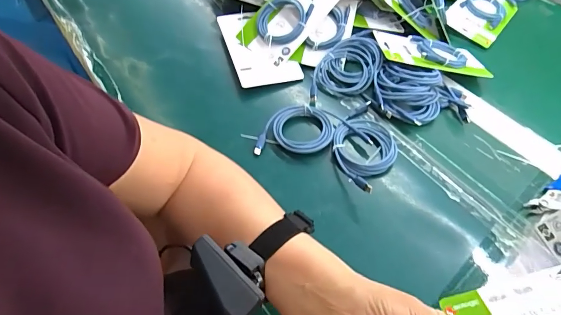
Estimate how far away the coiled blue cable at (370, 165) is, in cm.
47.7
